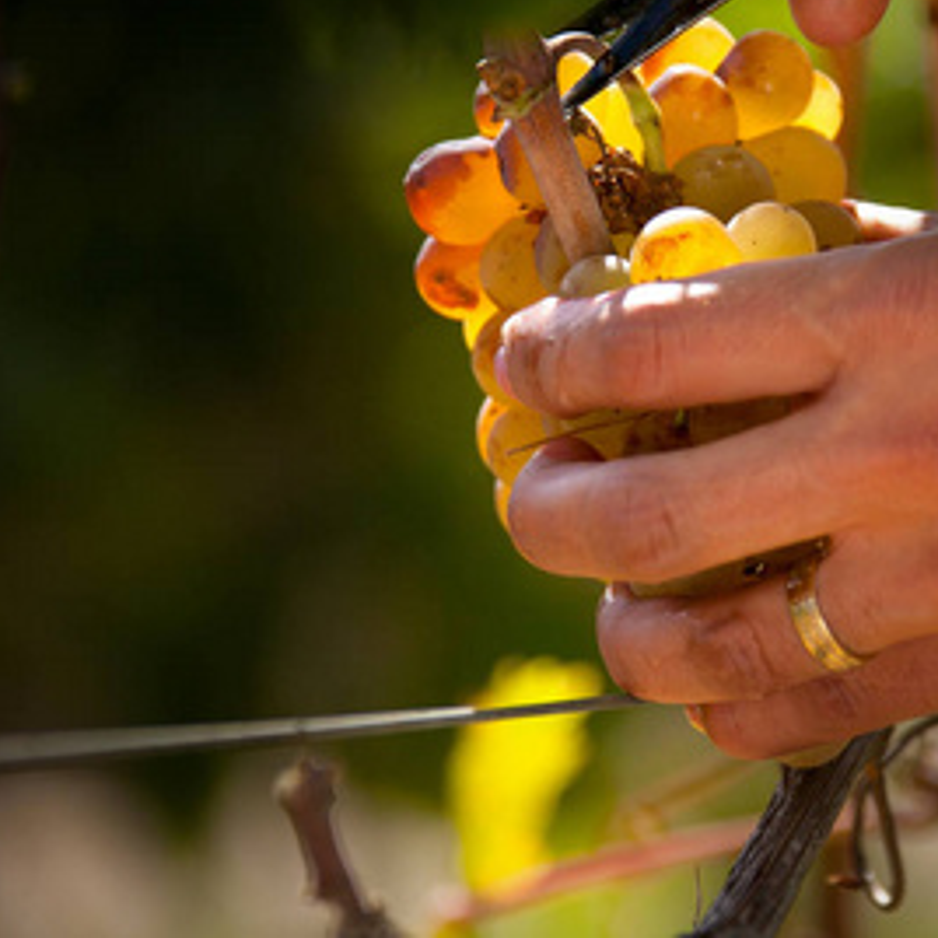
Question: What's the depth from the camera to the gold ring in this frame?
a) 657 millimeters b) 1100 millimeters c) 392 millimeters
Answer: c) 392 millimeters

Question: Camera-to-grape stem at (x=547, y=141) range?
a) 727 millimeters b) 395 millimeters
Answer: b) 395 millimeters

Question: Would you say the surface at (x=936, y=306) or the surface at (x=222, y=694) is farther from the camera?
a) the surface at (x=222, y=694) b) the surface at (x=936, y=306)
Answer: a) the surface at (x=222, y=694)

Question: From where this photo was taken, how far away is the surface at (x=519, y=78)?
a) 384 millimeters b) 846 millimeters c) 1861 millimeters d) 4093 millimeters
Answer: a) 384 millimeters

